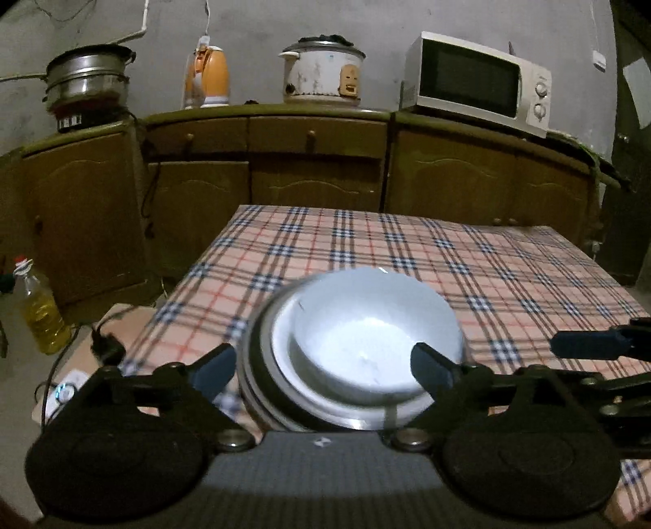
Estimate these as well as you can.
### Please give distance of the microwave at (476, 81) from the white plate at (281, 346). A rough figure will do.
approx. 92 cm

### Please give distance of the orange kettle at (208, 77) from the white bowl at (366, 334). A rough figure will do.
approx. 94 cm

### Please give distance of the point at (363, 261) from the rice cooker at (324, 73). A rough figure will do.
approx. 68 cm

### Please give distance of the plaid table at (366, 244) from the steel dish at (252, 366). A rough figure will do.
approx. 35 cm

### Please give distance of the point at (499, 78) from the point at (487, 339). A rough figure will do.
approx. 83 cm

